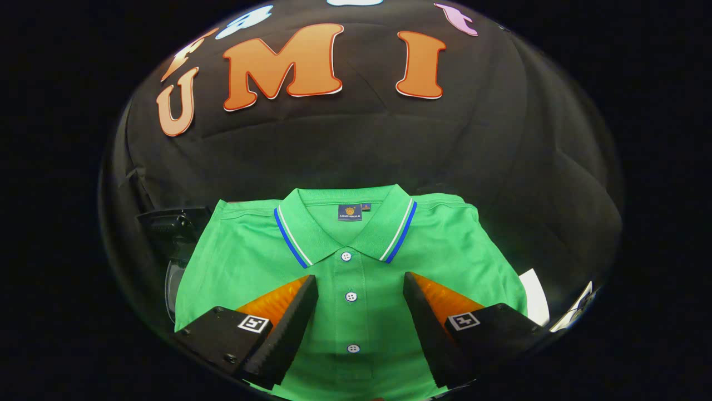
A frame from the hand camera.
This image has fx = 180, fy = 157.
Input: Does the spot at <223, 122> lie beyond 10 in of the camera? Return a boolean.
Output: true
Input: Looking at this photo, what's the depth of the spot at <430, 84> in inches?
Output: 16.7 in
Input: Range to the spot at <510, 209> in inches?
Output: 28.5 in
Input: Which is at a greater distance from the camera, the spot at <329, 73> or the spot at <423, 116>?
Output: the spot at <423, 116>
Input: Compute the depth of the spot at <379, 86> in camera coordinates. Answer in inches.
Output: 17.0 in
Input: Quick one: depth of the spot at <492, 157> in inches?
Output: 24.9 in
